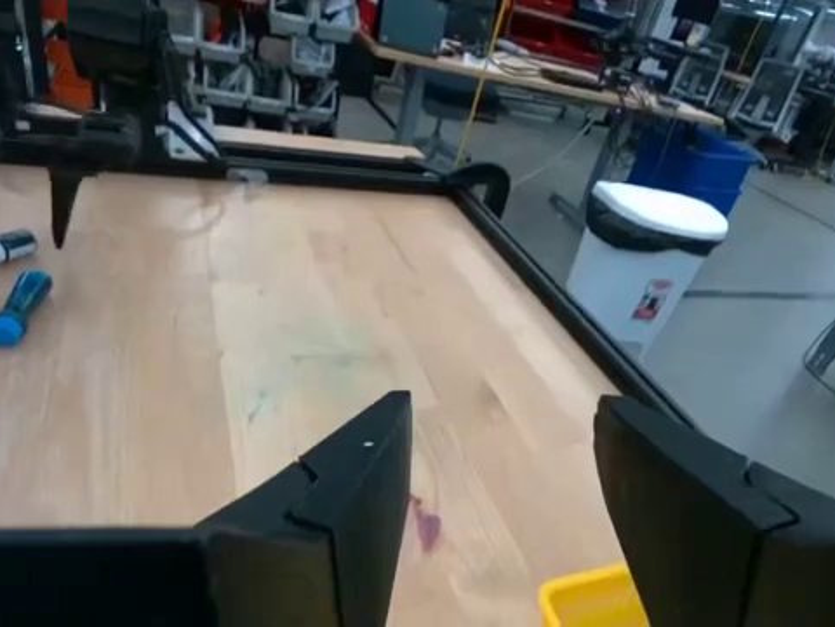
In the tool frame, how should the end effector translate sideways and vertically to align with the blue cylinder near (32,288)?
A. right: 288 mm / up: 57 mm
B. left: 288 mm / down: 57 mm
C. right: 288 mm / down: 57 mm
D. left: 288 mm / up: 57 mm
B. left: 288 mm / down: 57 mm

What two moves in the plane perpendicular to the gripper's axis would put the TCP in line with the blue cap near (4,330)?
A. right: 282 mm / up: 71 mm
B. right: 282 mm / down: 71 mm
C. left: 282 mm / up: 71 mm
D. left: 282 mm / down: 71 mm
D. left: 282 mm / down: 71 mm

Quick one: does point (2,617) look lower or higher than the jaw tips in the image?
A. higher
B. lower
B. lower

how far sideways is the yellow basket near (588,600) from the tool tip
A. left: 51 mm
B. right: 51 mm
B. right: 51 mm

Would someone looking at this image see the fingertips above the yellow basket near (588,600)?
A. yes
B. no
A. yes

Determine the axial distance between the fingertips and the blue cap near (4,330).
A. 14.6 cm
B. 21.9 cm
B. 21.9 cm

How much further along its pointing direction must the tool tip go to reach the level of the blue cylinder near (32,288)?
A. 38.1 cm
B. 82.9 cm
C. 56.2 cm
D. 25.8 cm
D. 25.8 cm

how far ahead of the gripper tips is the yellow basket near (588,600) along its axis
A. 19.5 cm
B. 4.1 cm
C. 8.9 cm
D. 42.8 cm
C. 8.9 cm

